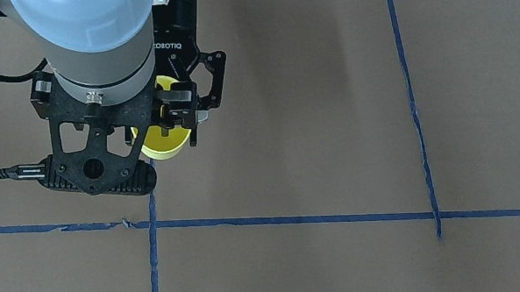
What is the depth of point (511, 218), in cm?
85.7
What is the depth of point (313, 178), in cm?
87.6
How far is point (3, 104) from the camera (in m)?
0.897
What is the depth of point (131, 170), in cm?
43.9
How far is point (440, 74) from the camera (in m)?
0.962
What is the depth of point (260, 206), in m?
0.852
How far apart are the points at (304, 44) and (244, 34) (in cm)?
9.8
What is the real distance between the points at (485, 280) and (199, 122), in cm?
46.8
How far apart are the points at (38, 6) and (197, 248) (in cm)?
56.3
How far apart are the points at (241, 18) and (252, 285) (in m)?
0.429
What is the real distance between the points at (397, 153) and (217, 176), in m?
0.272
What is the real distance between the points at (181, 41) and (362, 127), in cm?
37.1
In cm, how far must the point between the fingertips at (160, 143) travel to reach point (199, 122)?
4.8
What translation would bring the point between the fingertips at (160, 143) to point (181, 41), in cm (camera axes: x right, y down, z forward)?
2.3, -11.3, 0.5
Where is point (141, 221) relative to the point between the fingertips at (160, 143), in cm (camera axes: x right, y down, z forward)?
-3.6, 10.5, 16.9
